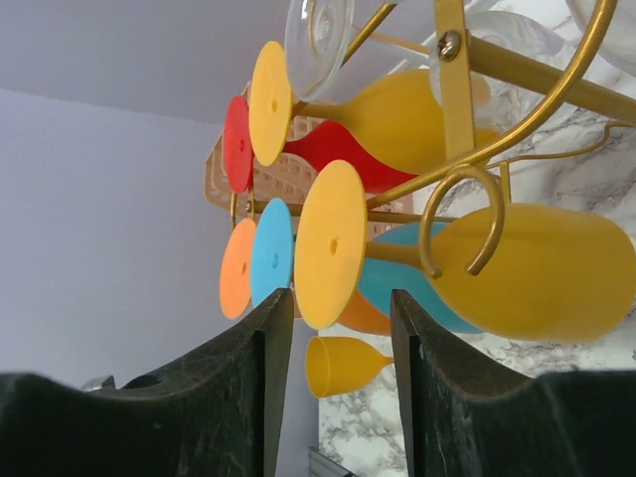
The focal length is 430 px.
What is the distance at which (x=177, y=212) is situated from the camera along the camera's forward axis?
3.161 ft

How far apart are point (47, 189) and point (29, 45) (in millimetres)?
263

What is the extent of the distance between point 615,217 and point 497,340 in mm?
202

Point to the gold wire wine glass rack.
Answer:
[452,89]

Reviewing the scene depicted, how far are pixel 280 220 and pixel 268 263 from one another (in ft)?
0.105

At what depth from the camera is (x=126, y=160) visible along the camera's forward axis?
0.944 meters

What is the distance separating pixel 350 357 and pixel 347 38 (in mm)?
463

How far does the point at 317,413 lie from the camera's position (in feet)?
3.324

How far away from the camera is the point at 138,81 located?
851mm

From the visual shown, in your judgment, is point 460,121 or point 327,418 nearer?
point 460,121

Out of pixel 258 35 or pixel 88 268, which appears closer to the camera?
pixel 258 35

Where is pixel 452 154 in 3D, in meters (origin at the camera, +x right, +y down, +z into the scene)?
(0.042, -0.026, 0.130)

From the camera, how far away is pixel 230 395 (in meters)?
0.076

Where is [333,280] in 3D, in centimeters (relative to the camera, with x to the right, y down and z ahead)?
(0.7, 1.8, 18.5)

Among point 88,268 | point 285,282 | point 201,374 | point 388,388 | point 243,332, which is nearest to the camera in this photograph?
point 201,374

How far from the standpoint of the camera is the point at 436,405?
61 millimetres

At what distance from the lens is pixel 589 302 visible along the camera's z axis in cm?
21.0

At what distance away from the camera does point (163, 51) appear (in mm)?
751
